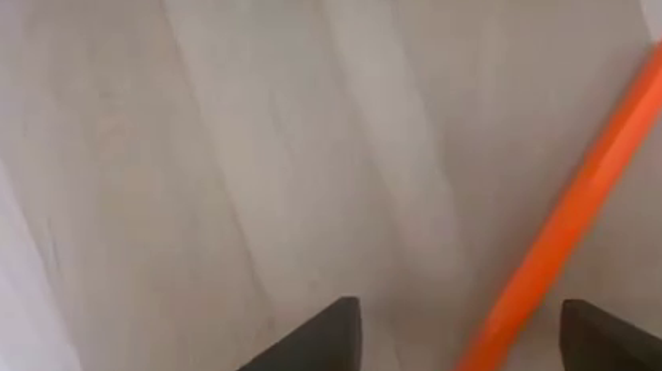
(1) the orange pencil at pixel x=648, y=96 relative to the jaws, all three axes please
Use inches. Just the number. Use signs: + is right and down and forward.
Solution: (1.4, -1.9, 0.3)
